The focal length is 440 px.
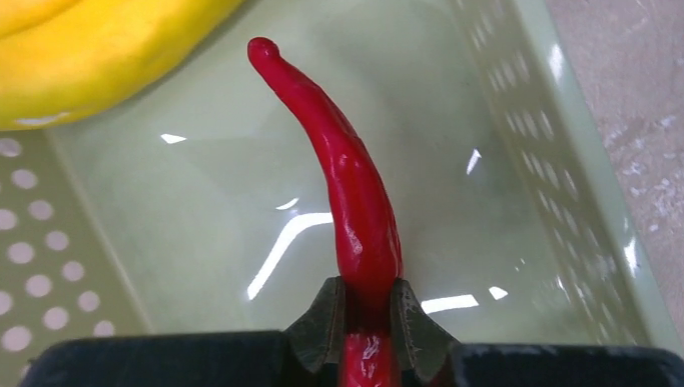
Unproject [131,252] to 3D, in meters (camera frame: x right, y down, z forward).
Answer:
(-0.100, 0.028, 0.215)

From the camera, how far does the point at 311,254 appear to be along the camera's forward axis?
19.2cm

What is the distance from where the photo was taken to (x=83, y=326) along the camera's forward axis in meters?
0.198

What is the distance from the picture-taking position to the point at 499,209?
16.8cm

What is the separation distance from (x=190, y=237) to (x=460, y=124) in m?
0.130

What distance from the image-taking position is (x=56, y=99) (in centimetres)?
16.6

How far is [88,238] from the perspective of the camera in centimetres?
21.4

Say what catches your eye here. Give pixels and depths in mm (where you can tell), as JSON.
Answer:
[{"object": "red chili", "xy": [346, 178], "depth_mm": 132}, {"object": "green basket", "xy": [536, 138]}]

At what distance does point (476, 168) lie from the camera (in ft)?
0.547

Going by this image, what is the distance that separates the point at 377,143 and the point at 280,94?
50 millimetres

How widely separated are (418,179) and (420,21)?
6.1cm

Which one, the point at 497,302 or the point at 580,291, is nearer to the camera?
the point at 580,291

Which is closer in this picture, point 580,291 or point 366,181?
point 366,181

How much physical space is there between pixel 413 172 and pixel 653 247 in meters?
0.098

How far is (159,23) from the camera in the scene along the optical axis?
0.159 metres

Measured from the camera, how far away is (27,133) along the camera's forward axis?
0.678 feet

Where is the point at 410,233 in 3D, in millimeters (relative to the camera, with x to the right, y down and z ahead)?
(28, 16, 179)

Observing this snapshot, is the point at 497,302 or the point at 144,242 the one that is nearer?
the point at 497,302
